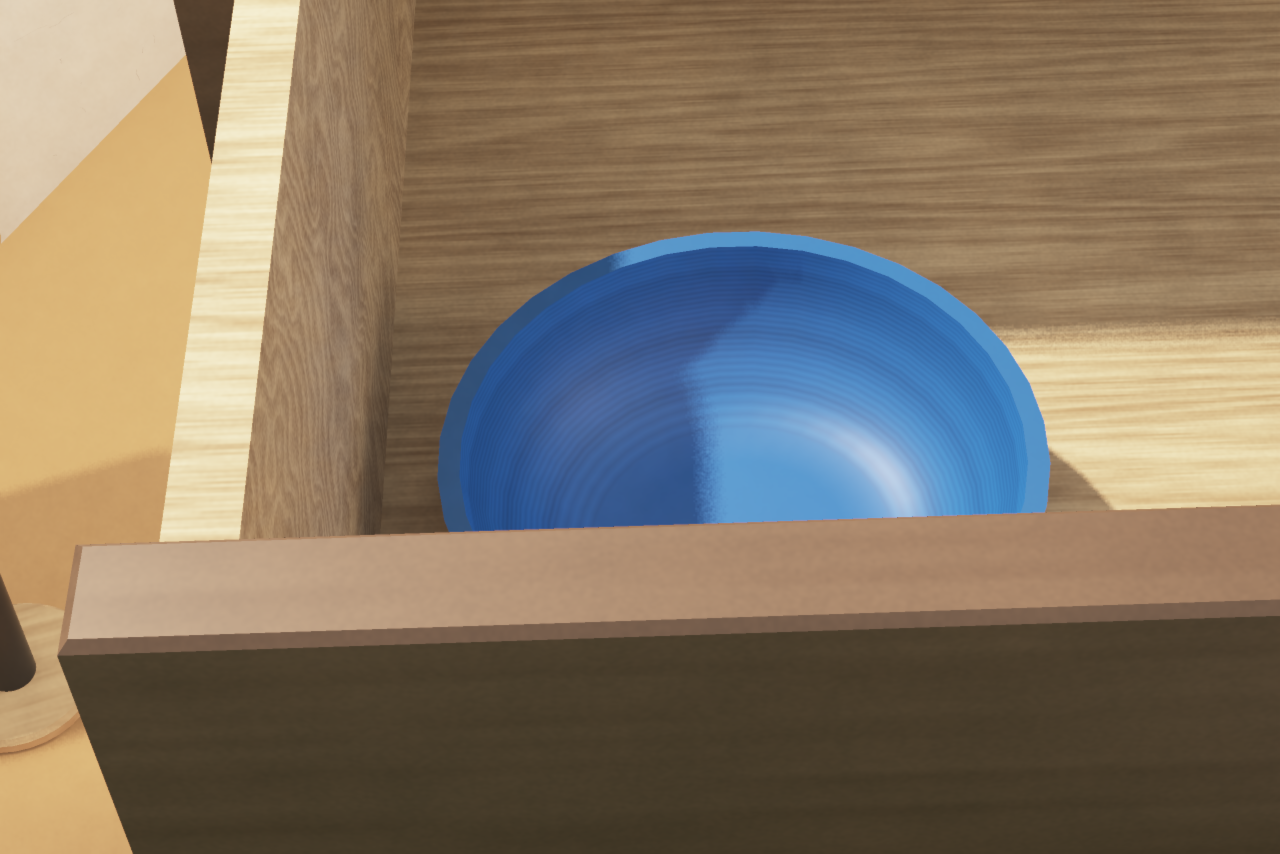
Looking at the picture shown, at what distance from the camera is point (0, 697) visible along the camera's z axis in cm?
98.4

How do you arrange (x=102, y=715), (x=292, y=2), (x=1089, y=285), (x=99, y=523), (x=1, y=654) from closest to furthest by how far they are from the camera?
(x=102, y=715), (x=292, y=2), (x=1089, y=285), (x=1, y=654), (x=99, y=523)

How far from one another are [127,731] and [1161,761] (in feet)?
0.311

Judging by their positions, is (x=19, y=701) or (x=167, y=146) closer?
(x=19, y=701)

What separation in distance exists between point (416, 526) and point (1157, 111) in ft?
0.481

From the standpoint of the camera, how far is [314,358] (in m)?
0.298

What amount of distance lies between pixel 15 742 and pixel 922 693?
2.657ft

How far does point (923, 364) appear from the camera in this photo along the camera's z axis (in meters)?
0.353

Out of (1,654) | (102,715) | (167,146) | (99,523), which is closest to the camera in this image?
(102,715)

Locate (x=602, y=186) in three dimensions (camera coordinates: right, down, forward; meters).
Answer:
(-0.006, -0.040, 0.402)

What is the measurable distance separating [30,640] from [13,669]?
2.7 centimetres

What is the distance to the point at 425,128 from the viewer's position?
41.2 cm

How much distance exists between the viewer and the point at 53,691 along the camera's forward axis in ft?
3.233

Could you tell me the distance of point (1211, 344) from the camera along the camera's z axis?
375 mm

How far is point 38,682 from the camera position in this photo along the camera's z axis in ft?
3.243

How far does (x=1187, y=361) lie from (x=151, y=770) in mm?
201

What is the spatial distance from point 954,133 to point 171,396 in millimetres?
738

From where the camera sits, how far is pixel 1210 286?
0.383 meters

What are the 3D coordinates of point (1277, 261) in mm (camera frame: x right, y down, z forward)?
(101, -26, 386)

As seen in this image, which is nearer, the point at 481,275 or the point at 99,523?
the point at 481,275

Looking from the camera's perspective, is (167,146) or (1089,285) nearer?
(1089,285)

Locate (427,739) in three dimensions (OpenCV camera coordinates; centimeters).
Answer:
(-1.9, 2.8, 22.1)

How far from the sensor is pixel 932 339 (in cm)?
35.1
